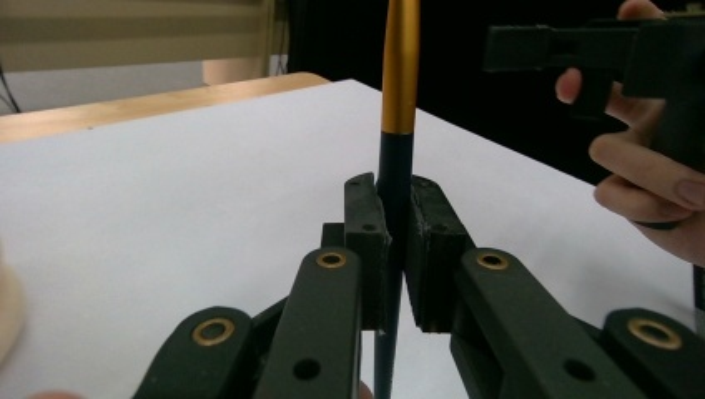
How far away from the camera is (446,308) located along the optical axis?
0.081 metres

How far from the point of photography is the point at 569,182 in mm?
429

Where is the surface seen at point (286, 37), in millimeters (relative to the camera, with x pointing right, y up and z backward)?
(-327, 805, -1784)

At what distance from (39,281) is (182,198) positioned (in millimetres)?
103

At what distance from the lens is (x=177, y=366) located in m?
0.051

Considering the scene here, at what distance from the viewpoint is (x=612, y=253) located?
1.075 feet

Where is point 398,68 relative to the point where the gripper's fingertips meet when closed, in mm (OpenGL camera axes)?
(0, 31, 30)

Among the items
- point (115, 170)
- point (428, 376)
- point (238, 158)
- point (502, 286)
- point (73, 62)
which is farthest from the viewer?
point (73, 62)

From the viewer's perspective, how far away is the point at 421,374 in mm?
202

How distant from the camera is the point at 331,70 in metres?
1.383

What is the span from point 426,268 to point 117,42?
5.369 ft

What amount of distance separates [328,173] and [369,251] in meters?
0.282

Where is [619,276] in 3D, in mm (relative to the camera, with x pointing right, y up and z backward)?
(226, -66, -303)

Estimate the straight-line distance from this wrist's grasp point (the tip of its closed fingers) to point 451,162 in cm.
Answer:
32.9

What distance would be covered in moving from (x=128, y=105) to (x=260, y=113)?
0.159 m

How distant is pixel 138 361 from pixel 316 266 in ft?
0.534

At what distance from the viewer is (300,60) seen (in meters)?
1.471

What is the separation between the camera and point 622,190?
208mm

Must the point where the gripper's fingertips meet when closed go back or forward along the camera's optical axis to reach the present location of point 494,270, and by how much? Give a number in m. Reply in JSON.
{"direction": "back", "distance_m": 0.042}

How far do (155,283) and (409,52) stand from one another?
0.681ft

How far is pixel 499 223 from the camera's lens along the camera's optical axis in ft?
1.106

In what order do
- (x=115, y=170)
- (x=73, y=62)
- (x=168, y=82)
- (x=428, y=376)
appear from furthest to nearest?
(x=168, y=82) → (x=73, y=62) → (x=115, y=170) → (x=428, y=376)

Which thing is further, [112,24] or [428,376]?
[112,24]

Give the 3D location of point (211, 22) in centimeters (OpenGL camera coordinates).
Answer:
(-59.9, 75.5, -152.7)

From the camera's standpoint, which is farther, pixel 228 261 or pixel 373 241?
pixel 228 261

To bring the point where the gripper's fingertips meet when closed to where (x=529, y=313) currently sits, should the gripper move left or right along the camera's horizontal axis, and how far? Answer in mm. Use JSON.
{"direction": "right", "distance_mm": 19}

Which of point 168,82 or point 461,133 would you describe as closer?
point 461,133
